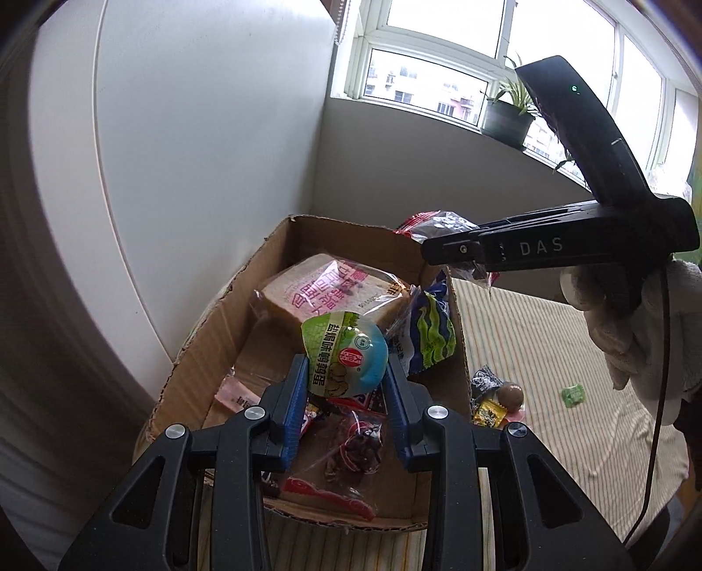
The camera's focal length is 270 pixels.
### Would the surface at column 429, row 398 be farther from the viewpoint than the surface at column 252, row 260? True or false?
False

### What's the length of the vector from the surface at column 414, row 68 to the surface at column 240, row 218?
About 1351mm

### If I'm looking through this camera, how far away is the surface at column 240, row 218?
About 277mm

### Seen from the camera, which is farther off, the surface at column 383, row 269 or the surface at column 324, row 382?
The surface at column 383, row 269

